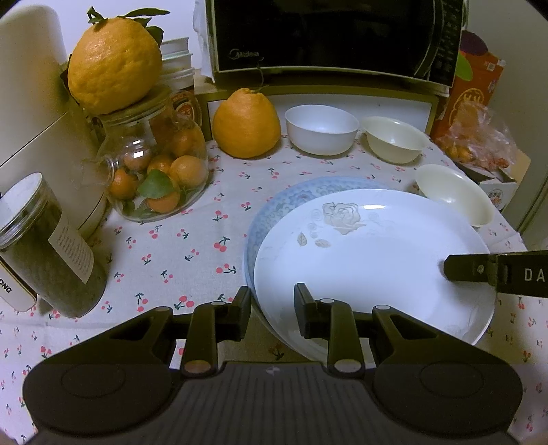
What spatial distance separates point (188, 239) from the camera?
234mm

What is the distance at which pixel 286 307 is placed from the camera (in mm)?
151

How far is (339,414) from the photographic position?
0.141 ft

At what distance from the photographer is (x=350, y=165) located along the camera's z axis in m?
0.328

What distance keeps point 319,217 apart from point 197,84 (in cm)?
33.9

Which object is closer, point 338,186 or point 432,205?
point 432,205

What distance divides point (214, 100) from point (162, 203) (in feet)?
0.693

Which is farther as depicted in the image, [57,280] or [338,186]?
[338,186]

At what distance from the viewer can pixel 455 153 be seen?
1.665 ft

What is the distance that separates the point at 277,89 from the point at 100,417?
42.6cm

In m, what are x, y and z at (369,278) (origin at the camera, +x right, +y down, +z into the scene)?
(0.071, 0.033, 0.176)

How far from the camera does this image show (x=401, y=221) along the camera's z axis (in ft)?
0.635

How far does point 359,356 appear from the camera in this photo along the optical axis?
63 millimetres

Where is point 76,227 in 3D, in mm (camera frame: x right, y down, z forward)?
(-201, -5, 207)

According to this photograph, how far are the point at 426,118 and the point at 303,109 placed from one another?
300 millimetres

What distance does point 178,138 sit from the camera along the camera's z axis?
0.262m

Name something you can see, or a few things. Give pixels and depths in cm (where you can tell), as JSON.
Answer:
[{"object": "large bumpy orange fruit", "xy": [247, 123], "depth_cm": 29.2}, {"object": "cream bowl", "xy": [393, 139]}, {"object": "white plate", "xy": [369, 260], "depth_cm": 18.5}, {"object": "blue-patterned plate", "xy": [274, 202]}, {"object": "white bowl", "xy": [321, 128]}, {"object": "bench", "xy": [192, 246], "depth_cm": 22.8}]

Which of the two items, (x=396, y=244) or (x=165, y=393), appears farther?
(x=396, y=244)
